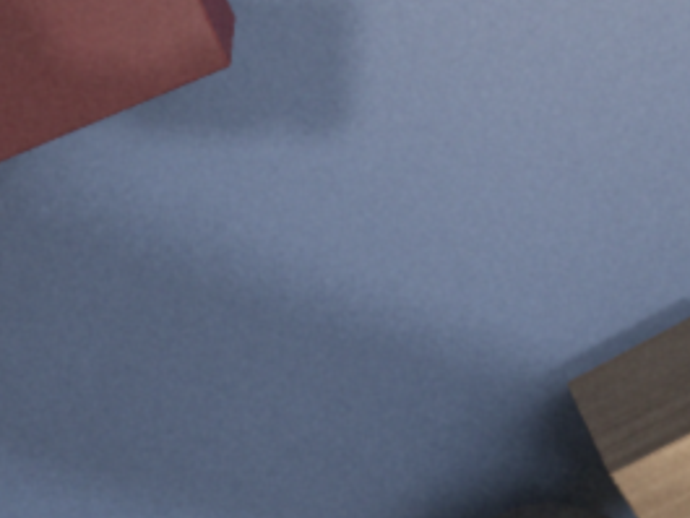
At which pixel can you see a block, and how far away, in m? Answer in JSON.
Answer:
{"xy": [11, 11], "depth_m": 0.221}

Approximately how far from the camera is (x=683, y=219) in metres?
0.30

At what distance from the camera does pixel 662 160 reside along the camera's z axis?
29.0cm

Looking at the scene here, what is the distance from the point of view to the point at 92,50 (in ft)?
0.74

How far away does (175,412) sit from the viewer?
0.31m
